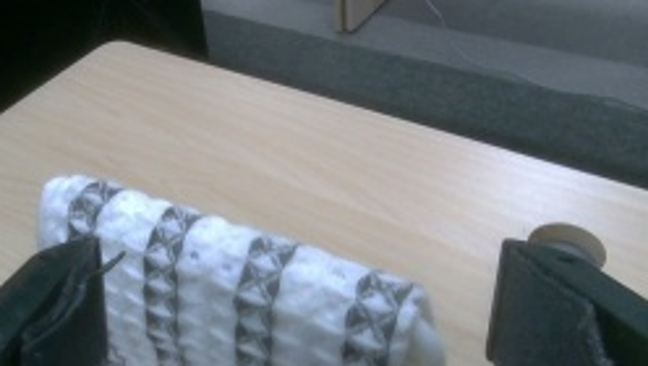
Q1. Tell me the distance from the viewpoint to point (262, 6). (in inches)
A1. 78.9 inches or so.

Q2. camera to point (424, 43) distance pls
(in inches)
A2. 70.7 inches, roughly.

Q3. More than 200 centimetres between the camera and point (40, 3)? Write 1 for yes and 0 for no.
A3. 0

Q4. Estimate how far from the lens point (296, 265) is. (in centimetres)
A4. I'd say 16.5 centimetres.

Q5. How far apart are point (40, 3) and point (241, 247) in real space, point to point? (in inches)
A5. I get 54.6 inches.

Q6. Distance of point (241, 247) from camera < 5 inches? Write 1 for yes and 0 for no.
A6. 0

